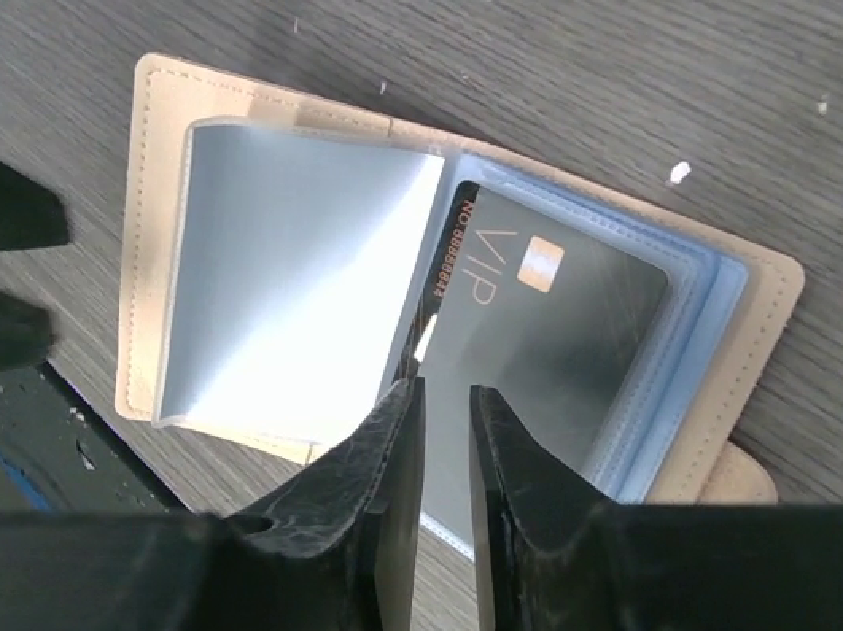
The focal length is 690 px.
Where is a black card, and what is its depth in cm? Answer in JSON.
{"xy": [541, 301], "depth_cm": 15.3}
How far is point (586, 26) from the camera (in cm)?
15.1
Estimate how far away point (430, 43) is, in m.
0.171
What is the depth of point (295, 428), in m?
0.184
